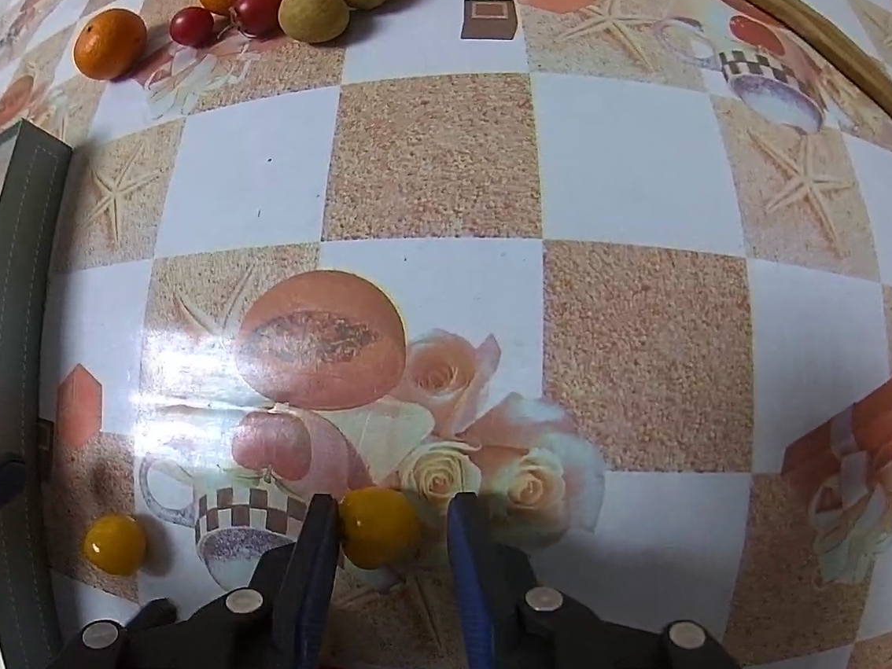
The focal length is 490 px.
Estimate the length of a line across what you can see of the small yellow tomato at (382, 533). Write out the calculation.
True span ≈ 2.1 cm
Edge pixels: (378, 488), (386, 567)
Span in the image = √((386 - 378)² + (567 - 488)²) = 79 px
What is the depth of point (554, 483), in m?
0.12
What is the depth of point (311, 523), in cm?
10.5
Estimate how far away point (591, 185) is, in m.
0.12
